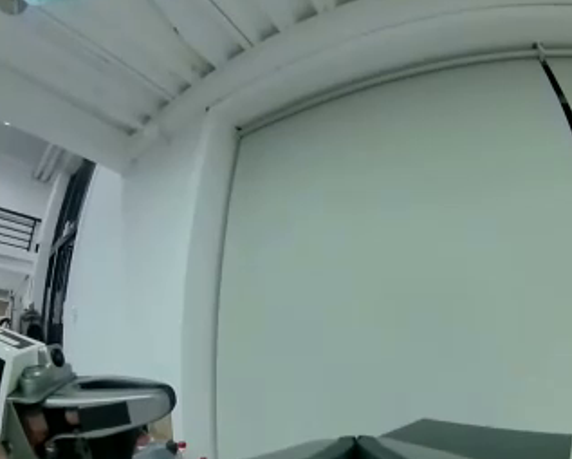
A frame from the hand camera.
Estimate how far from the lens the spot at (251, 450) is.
I'd say 3.4 feet.
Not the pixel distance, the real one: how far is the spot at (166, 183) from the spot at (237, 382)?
roughly 4.4 feet
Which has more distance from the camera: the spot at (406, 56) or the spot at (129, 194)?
I'd go with the spot at (129, 194).
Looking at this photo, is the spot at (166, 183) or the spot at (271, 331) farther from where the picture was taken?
The spot at (166, 183) is more distant.
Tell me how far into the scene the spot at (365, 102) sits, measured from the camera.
Estimated at 4.6 feet.
